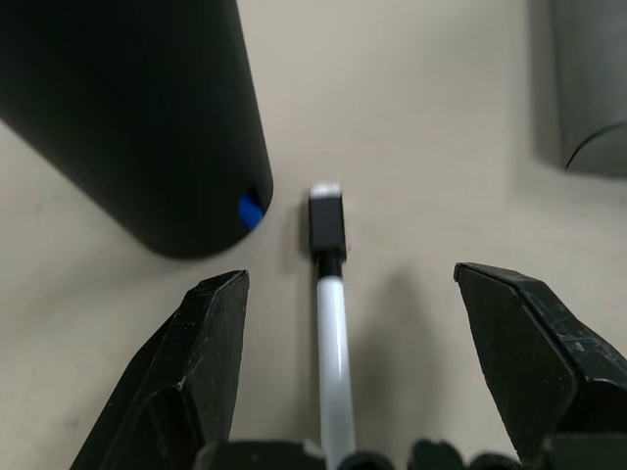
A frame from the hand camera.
Q1. depth of the spot at pixel (515, 244)
Answer in centimetres. Digits only.
A1. 13.3

Q2. camera distance: the spot at pixel (536, 344) less than the white black-capped marker @ (331, 323)?
A2. yes

Q3. Between the spot at pixel (33, 399) and the spot at pixel (348, 390), how far is it? Answer in centimetres. Digits only.
A3. 10.1

